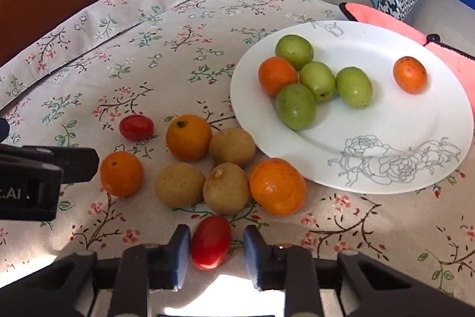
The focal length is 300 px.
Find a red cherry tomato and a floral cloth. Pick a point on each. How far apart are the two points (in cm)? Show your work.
Red cherry tomato: pixel (213, 235), depth ≈ 15.5 cm
Floral cloth: pixel (159, 49), depth ≈ 30.6 cm
Gap across the image ≈ 16.9 cm
Depth gap = 30.6 - 15.5 = 15.1 cm
Straight-line distance = √(gap across the image² + depth gap²) = √(16.9² + 15.1²) = 22.7 cm
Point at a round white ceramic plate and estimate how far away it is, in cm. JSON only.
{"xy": [403, 143], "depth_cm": 18.6}
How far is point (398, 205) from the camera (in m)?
0.17
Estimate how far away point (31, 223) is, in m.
0.20
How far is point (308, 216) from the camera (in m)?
0.17
